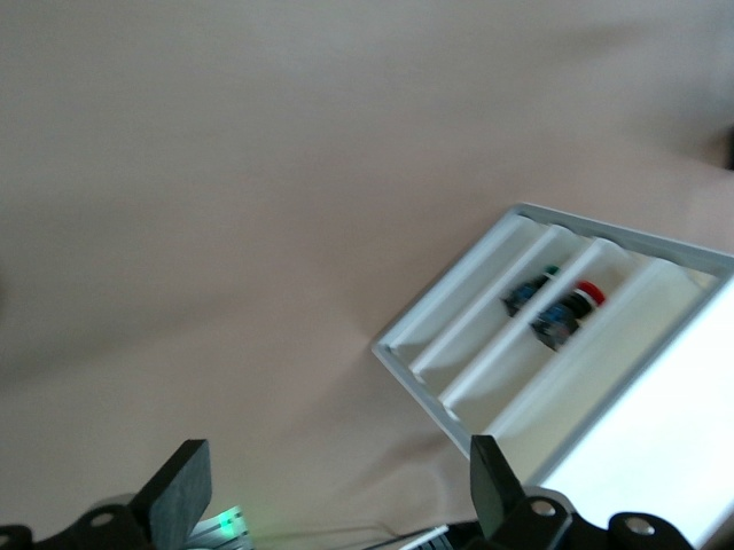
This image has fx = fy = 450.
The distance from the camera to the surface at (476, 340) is 54.0cm.
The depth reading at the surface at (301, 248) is 50.8cm.
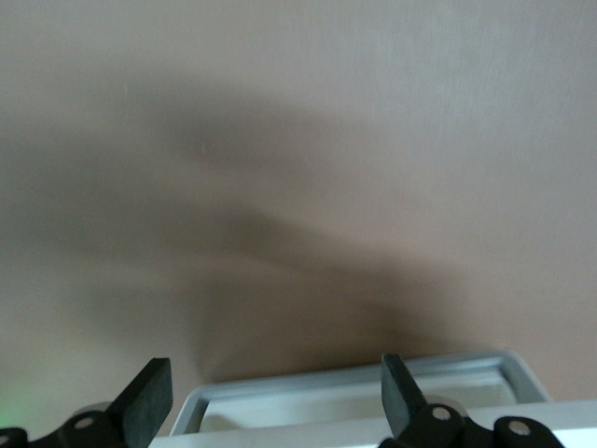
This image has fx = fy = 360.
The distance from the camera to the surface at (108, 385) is 35.1cm.
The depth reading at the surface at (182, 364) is 33.2cm.
